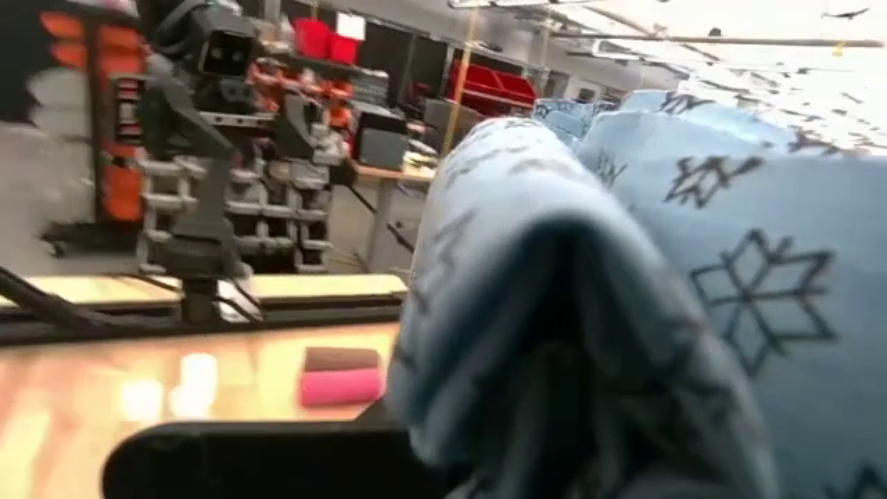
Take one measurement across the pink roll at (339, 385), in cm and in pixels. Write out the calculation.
Actual span ≈ 4.2 cm
Edges: (339, 370), (341, 403)
Span in the image = √((341 - 339)² + (403 - 370)²) = 33 px
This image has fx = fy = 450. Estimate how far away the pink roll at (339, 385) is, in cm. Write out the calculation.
Depth = focal length · actual span / span in the image = 450 · 4.2 / 33 = 57.3 cm
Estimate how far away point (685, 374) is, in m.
0.06
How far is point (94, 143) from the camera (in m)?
2.19
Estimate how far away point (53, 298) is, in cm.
54.8
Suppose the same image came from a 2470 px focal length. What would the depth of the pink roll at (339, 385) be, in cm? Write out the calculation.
Depth = focal length · actual span / span in the image = 2470 · 4.2 / 33 = 314.4 cm
